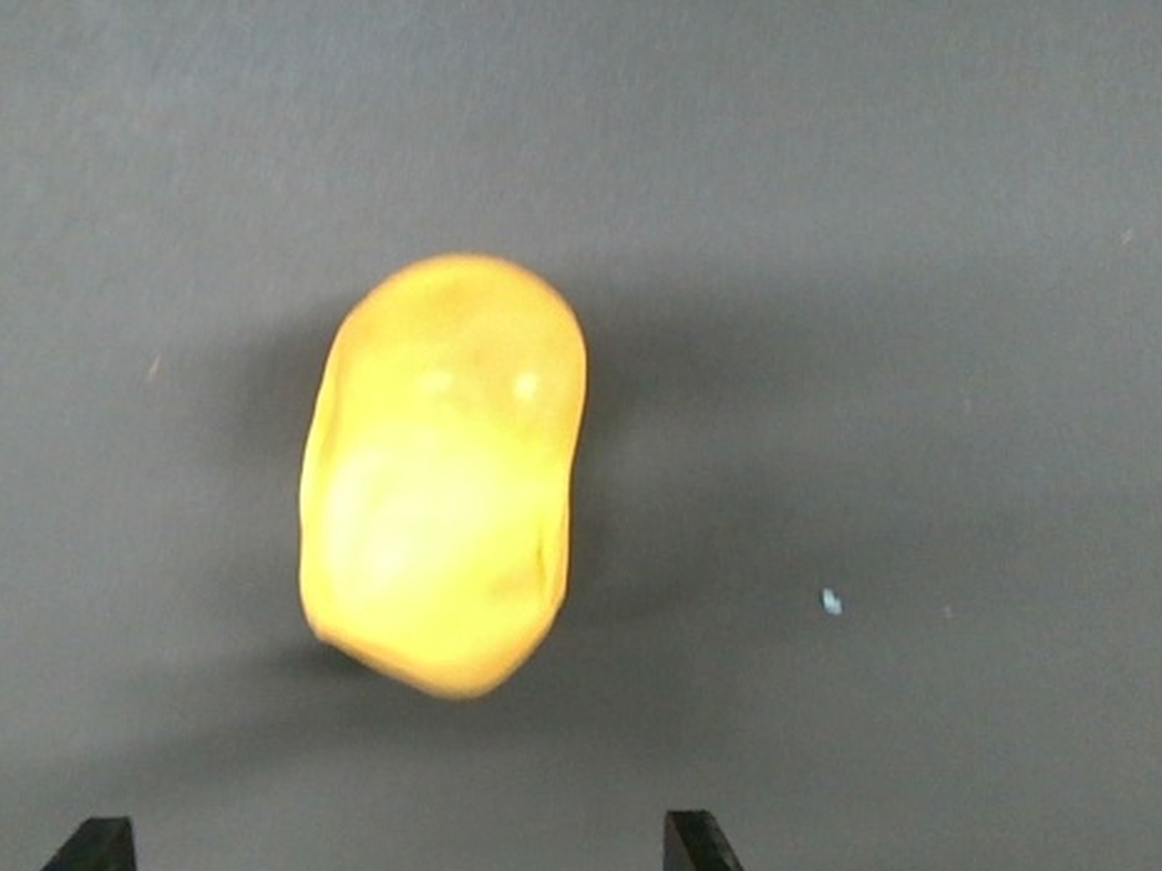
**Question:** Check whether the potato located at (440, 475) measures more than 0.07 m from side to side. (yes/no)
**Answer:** No.

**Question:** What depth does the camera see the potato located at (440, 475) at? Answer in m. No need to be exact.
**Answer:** Around 0.19 m.

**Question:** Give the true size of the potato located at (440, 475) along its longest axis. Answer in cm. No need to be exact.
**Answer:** Around 9 cm.

